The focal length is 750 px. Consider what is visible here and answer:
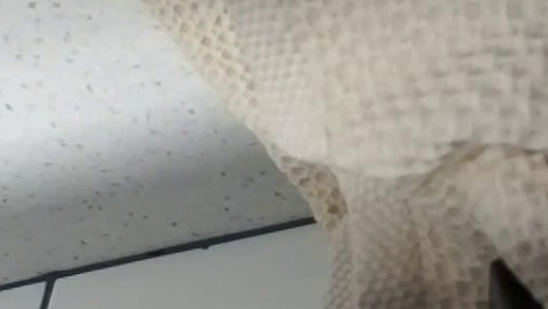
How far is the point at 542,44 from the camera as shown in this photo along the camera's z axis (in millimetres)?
132

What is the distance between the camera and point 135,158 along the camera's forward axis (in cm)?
34.9

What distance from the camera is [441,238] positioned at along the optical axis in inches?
6.16

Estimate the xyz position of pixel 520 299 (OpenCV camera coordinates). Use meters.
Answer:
(0.047, 0.027, 0.137)

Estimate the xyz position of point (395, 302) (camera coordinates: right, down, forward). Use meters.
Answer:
(0.027, 0.033, 0.163)

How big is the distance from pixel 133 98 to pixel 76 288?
120mm

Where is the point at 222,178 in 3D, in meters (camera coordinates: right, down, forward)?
(-0.023, 0.011, 0.355)

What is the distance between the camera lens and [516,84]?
0.133 metres

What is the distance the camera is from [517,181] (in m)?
0.137

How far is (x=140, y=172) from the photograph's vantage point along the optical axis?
0.355 metres

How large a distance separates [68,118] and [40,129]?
14mm

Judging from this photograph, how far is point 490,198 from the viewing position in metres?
0.140

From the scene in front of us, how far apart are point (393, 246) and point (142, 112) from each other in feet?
0.624

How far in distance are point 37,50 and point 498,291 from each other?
8.93 inches

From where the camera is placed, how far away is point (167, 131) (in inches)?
13.31

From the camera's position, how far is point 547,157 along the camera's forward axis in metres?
0.136

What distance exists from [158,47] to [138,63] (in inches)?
0.46
